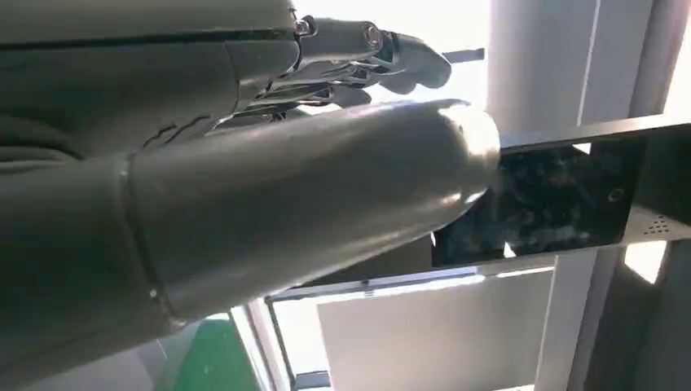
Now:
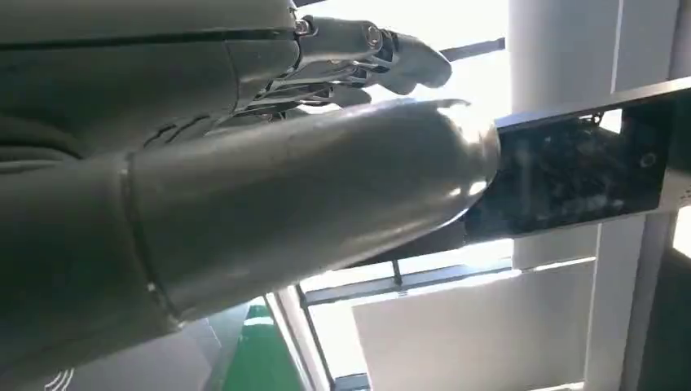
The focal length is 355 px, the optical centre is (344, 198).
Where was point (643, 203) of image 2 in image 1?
[608, 236]
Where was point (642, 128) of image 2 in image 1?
[613, 163]
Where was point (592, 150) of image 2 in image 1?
[565, 181]
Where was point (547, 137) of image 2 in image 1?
[522, 165]
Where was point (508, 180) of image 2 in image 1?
[479, 206]
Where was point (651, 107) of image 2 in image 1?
[623, 144]
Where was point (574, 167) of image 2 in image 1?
[545, 197]
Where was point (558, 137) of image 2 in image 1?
[533, 166]
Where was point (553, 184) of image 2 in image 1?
[524, 213]
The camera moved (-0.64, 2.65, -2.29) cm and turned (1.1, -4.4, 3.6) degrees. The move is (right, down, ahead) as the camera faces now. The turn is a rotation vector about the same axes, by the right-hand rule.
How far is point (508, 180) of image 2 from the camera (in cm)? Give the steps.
In image 1: (479, 206)
Lens distortion: small
Without the rotation = (479, 206) rotated by (-1.1, 4.4, -3.6) degrees = (512, 204)
Parallax in y = 204 - 180 = 24 px
Pixels from centre = 204 - 198 = 6 px
Depth = (focal length * move down - pixels from centre * move ahead) / parallax = (355 * 2.65 - 6 * (-2.29)) / 24 = (940.75 - (-13.74)) / 24 = 954.49 / 24 = 39.8 cm
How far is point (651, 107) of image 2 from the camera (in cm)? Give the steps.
In image 1: (623, 144)
Lens distortion: small
Without the rotation = (623, 144) rotated by (-1.1, 4.4, -3.6) degrees = (665, 128)
Parallax in y = 128 - 107 = 21 px
Pixels from centre = 128 - 198 = -70 px
Depth = (focal length * move down - pixels from centre * move ahead) / parallax = (355 * 2.65 - (-70) * (-2.29)) / 21 = (940.75 - 160.3) / 21 = 780.45 / 21 = 37.2 cm
